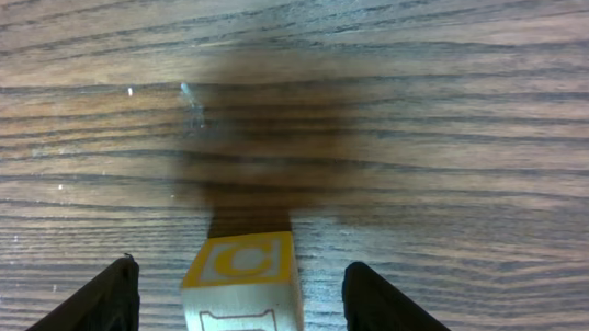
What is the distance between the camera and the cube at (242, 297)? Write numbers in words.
Nine centimetres.
